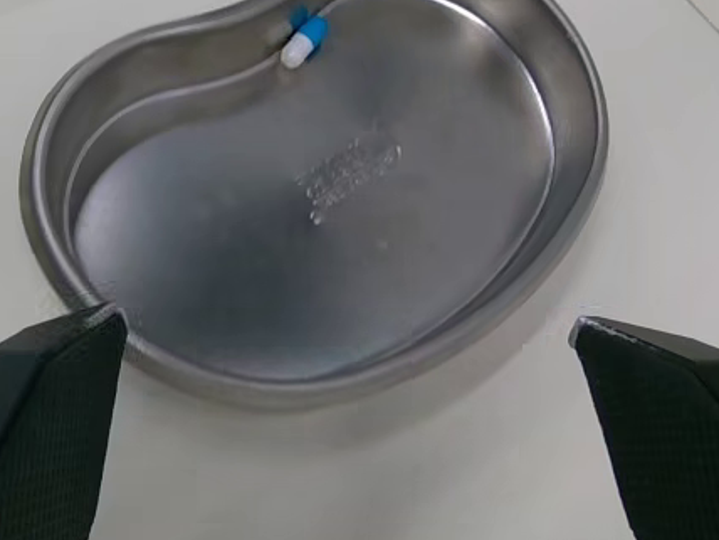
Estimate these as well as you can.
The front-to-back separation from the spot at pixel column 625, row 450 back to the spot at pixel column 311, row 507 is 3 in.
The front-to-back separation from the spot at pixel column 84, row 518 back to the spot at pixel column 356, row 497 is 3 in.
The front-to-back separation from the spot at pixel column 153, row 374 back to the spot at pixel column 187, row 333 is 1 in.
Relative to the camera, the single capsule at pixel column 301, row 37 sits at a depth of 8 in.
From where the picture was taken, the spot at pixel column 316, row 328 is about 7 in away.
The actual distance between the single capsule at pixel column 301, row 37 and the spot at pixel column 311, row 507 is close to 5 in.
